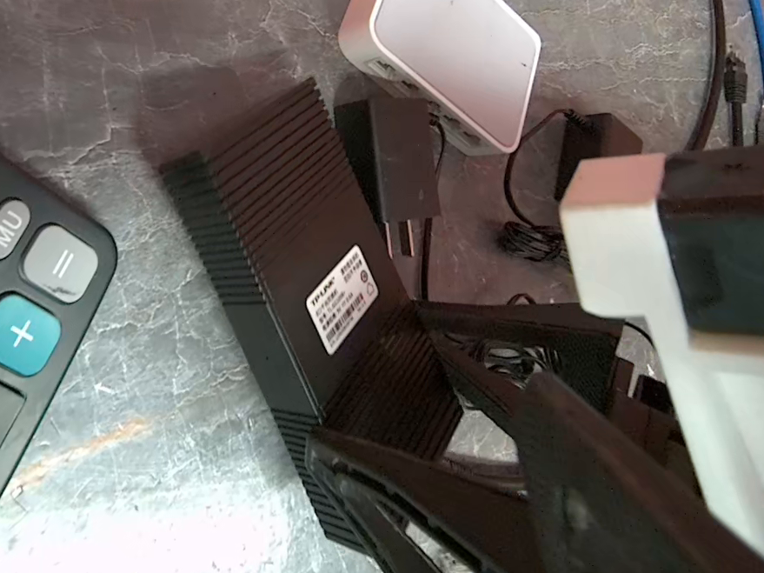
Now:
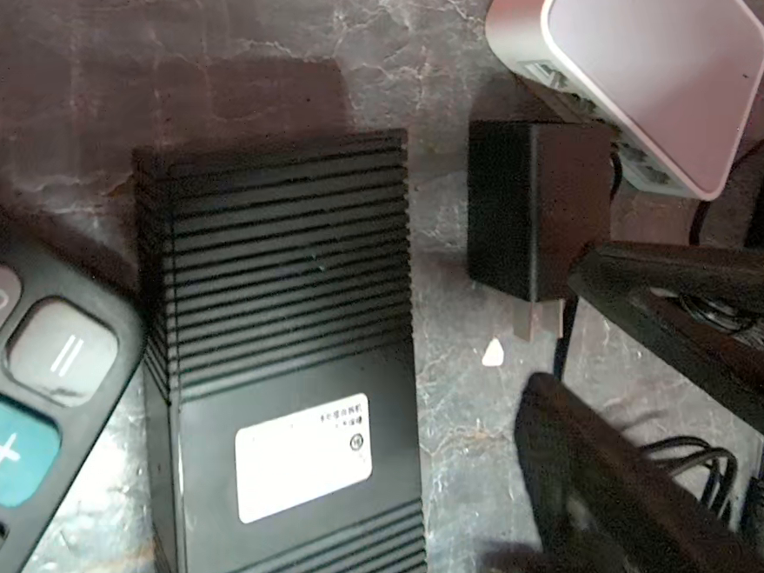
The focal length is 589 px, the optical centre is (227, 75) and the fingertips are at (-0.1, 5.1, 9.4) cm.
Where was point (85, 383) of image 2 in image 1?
[76, 284]
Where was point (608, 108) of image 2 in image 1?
[427, 89]
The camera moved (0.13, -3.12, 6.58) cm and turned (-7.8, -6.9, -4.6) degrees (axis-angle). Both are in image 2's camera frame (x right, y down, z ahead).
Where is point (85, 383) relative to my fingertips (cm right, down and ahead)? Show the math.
Match in image 1: (76, 284)
Lens distortion: small
Without the rotation = (76, 284) rotated by (7.8, 6.9, 4.6) degrees = (142, 184)
Shift in y = 184 - 383 = -199 px
Pixels from centre = 184 - 75 = 109 px
Depth = (focal length * move down - pixels from centre * move ahead) / shift = (589 * (-3.12) - 109 * 6.58) / (-199) = (-1837.68 - 717.22) / (-199) = -2554.9 / (-199) = 12.8 cm
Right of the camera ~ -3.1 cm
Down from the camera ~ 6.3 cm
Offset = (right, down, depth) - fingertips = (-3.1, 6.3, 12.8) - (-0.1, 5.1, 9.4) = (-3.0, 1.2, 3.4) cm
If I closed now, would that point be between the fingertips? no
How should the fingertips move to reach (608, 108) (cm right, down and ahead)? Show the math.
Match in image 1: (427, 89)
Lens distortion: small
Without the rotation = (427, 89) rotated by (7.8, 6.9, 4.6) degrees = (512, 27)
Shift in x = 512 - 608 = -96 px
Pixels from centre = 512 - 227 = 285 px
Depth = (focal length * move right - pixels from centre * move ahead) / shift = (589 * 0.13 - 285 * 6.58) / (-96) = (76.57 - 1875.3) / (-96) = -1798.73 / (-96) = 18.7 cm
Right of the camera = (x - centre x) * depth / focal length = (608 - 227) * 18.7 / 589 = 12.1 cm
Down from the camera = (y - centre y) * depth / focal length = (108 - 75) * 18.7 / 589 = 1.0 cm
Offset = (right, down, depth) - fingertips = (12.1, 1.0, 18.7) - (-0.1, 5.1, 9.4) = (12.2, -4.1, 9.3) cm
If I closed now, would that point be between the fingertips? no
